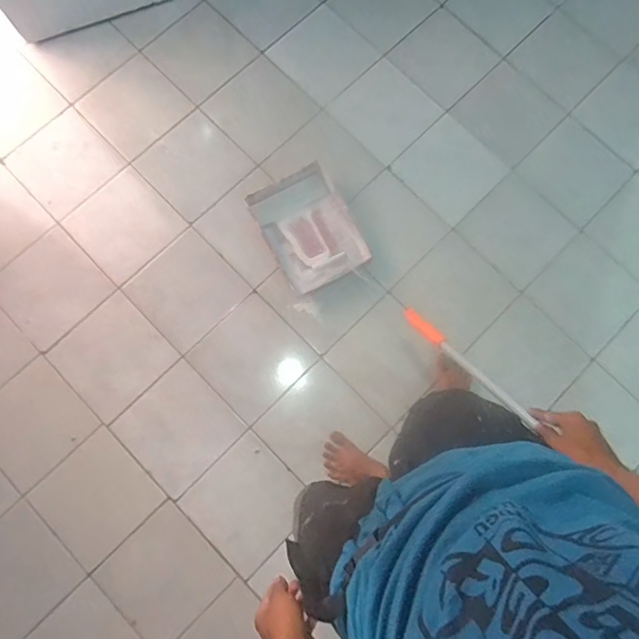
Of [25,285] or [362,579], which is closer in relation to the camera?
[362,579]

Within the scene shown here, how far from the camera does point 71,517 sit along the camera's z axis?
136.8 cm

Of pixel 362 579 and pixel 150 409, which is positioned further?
pixel 150 409

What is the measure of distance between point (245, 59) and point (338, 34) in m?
0.355

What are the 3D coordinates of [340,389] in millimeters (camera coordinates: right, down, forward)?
(66, 217, 1462)

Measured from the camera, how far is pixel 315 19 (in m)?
1.708

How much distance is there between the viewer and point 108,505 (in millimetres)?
1372

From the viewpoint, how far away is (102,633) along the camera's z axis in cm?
131.8

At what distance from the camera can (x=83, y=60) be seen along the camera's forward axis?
1.652 meters

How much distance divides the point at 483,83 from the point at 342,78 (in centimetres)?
50.9

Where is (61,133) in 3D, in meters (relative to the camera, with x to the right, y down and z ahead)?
(-0.881, -0.636, 1.599)

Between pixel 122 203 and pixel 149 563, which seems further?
pixel 122 203

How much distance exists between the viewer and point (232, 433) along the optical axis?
1415mm

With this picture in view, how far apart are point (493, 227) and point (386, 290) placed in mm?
403

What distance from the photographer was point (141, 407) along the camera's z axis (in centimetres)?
141.2

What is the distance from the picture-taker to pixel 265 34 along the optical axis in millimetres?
1732

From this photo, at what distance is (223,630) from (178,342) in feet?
2.753

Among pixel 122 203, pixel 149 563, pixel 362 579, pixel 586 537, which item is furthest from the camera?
pixel 122 203

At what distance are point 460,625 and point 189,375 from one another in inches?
48.42

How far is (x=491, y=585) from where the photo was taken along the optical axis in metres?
0.320

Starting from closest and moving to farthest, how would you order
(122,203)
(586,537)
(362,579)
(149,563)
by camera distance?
(586,537) < (362,579) < (149,563) < (122,203)

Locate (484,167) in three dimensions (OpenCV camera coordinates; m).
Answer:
(0.554, -0.510, 1.574)
